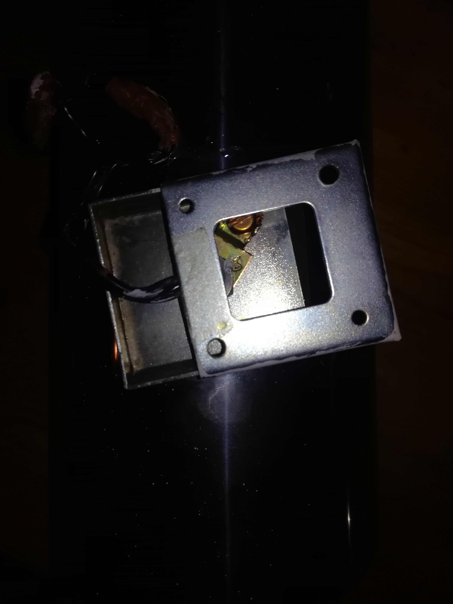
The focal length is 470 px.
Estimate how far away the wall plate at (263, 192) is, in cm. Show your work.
Opposite edges: (179, 280), (378, 237)
Physical span ~ 4.4 cm
Apparent span = sqrt((378 - 179)**2 + (280 - 237)**2) = 204 px
Distance = focal length * physical span / apparent span = 470 * 4.4 / 204 = 10.1 cm
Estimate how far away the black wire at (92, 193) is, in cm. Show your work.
Opposite edges: (133, 154), (134, 302)
Physical span ~ 3.3 cm
Apparent span = sqrt((134 - 133)**2 + (302 - 154)**2) = 148 px
Distance = focal length * physical span / apparent span = 470 * 3.3 / 148 = 10.5 cm
